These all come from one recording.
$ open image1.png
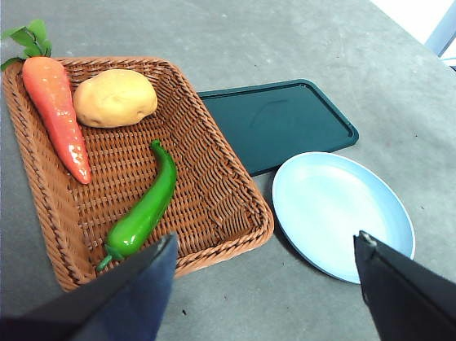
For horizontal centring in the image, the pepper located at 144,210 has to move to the right.
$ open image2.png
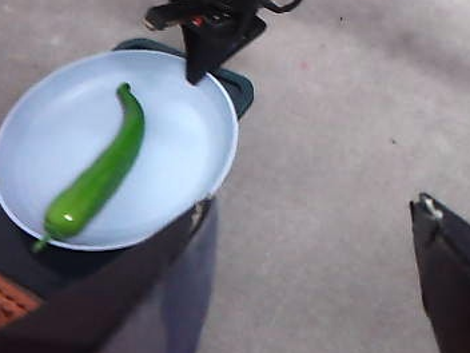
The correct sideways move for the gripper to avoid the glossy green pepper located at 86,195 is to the right.
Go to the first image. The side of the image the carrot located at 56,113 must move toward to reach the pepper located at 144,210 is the right.
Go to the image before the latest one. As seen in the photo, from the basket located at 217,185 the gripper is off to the right.
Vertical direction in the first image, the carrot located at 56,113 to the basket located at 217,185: down.
